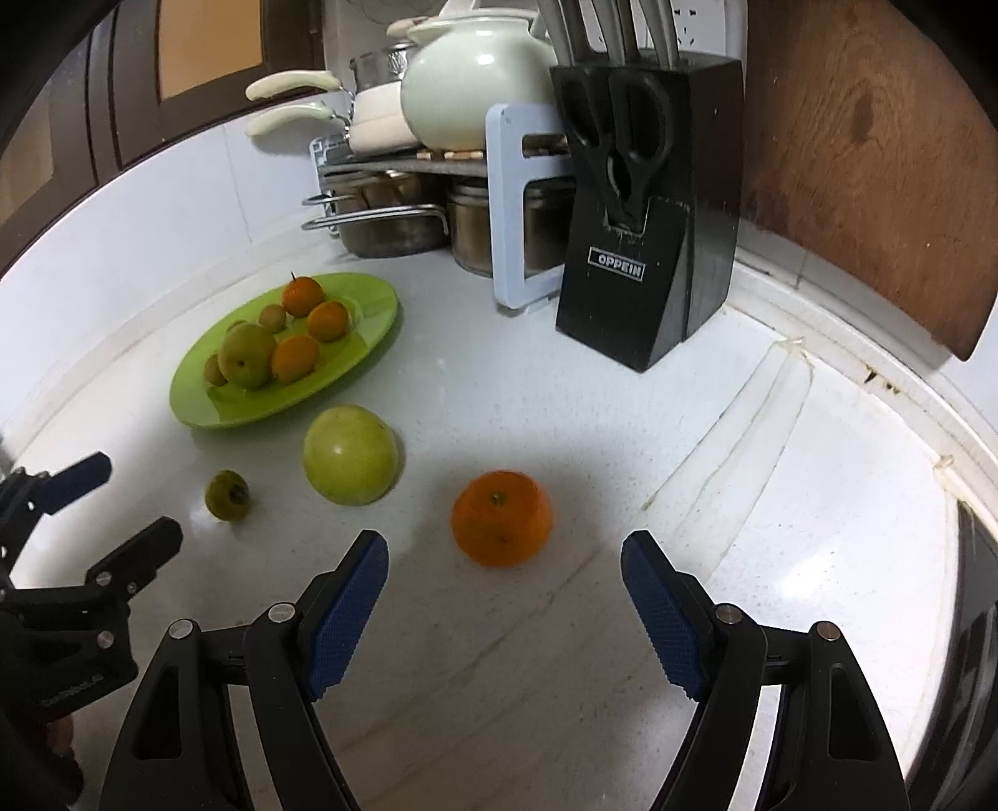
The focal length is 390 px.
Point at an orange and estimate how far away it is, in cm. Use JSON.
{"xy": [503, 526], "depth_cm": 14.5}
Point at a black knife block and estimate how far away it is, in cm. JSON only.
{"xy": [649, 230], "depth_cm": 19.7}
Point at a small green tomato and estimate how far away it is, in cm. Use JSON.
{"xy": [227, 495], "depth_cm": 16.6}
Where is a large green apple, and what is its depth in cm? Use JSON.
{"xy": [350, 463], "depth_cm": 16.5}
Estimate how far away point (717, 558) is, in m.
0.16
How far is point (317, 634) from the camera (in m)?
0.07
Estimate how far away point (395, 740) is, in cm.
11.0
